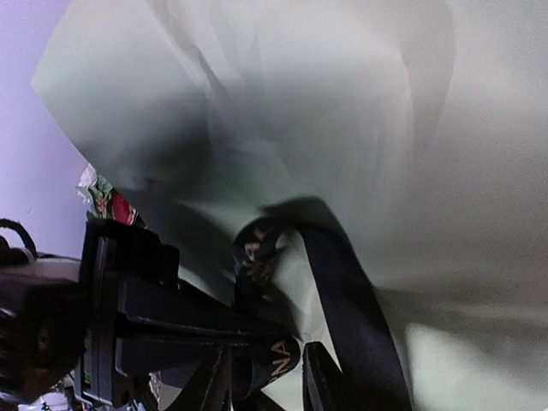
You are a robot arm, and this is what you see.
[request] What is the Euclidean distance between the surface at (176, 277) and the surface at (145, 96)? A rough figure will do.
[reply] about 11 centimeters
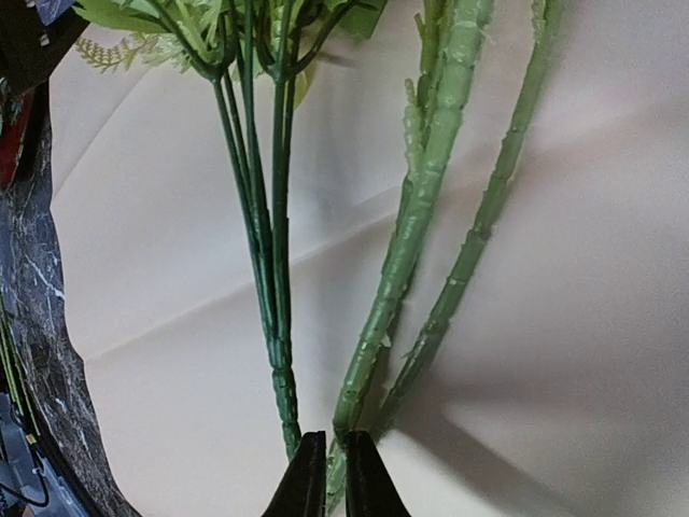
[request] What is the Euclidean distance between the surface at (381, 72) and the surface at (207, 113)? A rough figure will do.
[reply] about 8 centimeters
